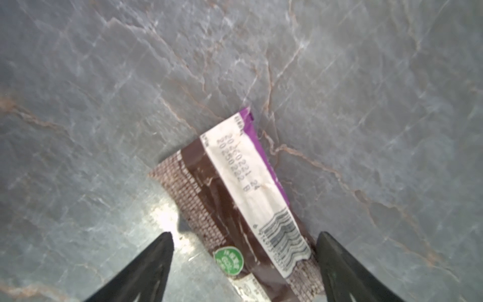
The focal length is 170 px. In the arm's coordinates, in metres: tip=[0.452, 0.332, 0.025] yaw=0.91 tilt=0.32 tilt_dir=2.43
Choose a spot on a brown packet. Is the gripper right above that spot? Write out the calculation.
Brown packet: pixel (218, 179)
Where the gripper would land: (242, 242)
Offset right in the image ≈ -0.011 m
Offset up in the image ≈ 0.037 m
Image right, in the arm's axes = (cos(yaw), sin(yaw)) = (cos(0.91), sin(0.91)) = (0.614, 0.790)
Image up, in the arm's axes = (-sin(yaw), cos(yaw)) = (-0.790, 0.614)
Move = offset right · image right + offset up · image up = -0.011 · (0.614, 0.790) + 0.037 · (-0.790, 0.614) = (-0.036, 0.014) m
Goal = tip + move = (0.452, 0.332) + (-0.036, 0.014) = (0.416, 0.346) m
Distance to move = √((-0.036)² + 0.014²) = 0.039 m
Lined up (within 0.02 m)? 0.039 ≥ 0.02, so no
